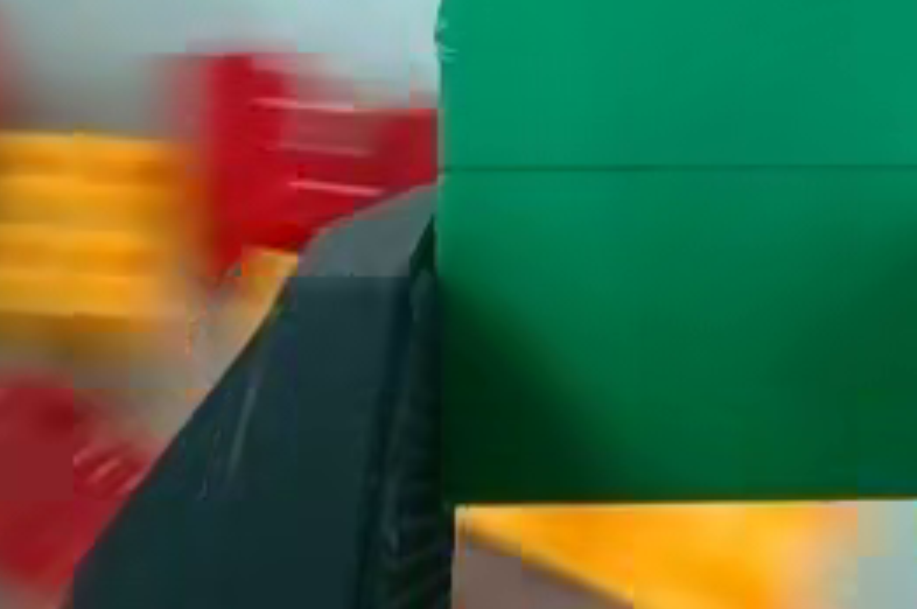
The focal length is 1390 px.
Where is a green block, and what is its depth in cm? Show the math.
Position in the image: (698, 190)
Edges: (706, 174), (710, 499)
Size in the image = √((710 - 706)² + (499 - 174)²) = 325 px
Actual size ≈ 1.9 cm
Depth = focal length × actual size / size in the image = 1390 × 1.9 / 325 = 8.1 cm
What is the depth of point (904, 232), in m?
0.08
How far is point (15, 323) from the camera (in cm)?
18.6
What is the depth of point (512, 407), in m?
0.08
